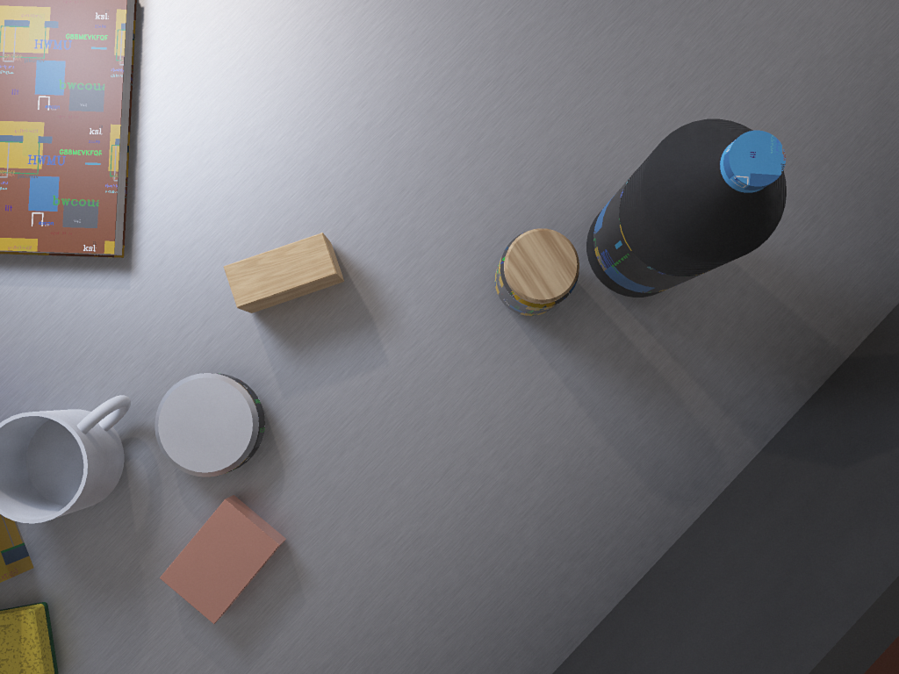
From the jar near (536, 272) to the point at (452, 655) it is 33.4 cm.
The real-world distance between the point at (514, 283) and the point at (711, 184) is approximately 20.3 cm.
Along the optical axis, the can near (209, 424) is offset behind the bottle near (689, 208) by 21.9 cm.
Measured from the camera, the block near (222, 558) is 75.4 cm away.
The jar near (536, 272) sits 69.0 cm from the camera.
